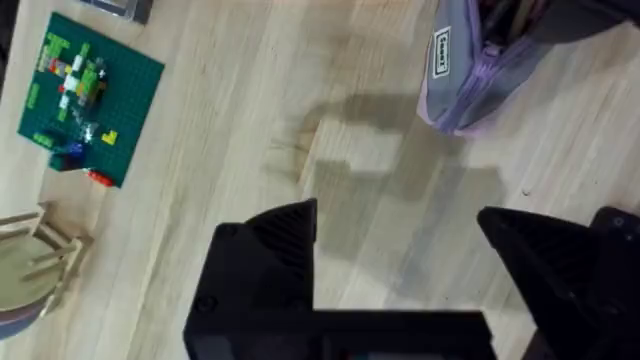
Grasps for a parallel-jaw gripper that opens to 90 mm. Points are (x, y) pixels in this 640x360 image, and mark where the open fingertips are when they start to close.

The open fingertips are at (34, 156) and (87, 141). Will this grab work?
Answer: No

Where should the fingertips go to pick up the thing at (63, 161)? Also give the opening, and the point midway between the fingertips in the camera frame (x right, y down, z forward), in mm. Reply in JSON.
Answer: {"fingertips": [[37, 126], [82, 171]], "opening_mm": 83, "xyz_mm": [-324, -44, 458]}

